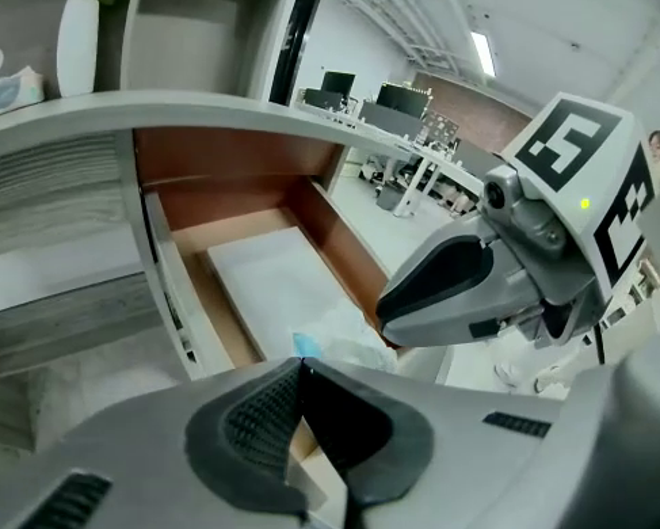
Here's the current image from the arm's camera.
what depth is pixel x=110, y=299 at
32.5 cm or so.
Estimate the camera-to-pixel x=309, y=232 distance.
About 27.2 cm from the camera.
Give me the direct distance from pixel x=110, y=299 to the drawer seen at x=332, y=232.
I get 54.5 cm.
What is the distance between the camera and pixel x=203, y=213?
The depth is 18.3 cm.
